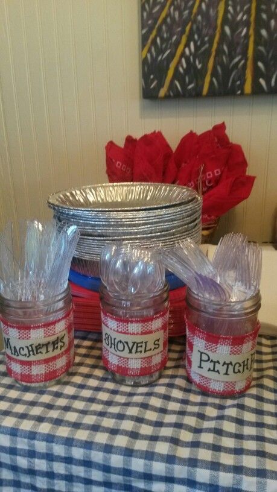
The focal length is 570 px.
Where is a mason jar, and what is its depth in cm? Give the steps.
Position in the image: (221, 342)
Edges: (220, 302), (221, 394)
Size in the image = sqrt((221 - 220)**2 + (394 - 302)**2) = 92 px
True size ~ 11.2 cm
Depth = focal length * true size / size in the image = 570 * 11.2 / 92 = 69.4 cm
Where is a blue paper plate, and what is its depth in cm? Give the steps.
Position in the image: (96, 281)
Edges: (69, 278), (183, 283)
Size in the image = sqrt((183 - 69)**2 + (283 - 278)**2) = 114 px
True size ~ 17.0 cm
Depth = focal length * true size / size in the image = 570 * 17.0 / 114 = 85.0 cm
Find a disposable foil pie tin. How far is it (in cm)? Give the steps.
Position in the image: (128, 215)
Edges: (54, 215), (200, 214)
Size in the image = sqrt((200 - 54)**2 + (215 - 214)**2) = 146 px
True size ~ 21.1 cm
Depth = focal length * true size / size in the image = 570 * 21.1 / 146 = 82.4 cm
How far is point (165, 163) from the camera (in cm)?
123.6
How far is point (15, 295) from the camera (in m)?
0.722
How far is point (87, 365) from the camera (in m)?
0.780
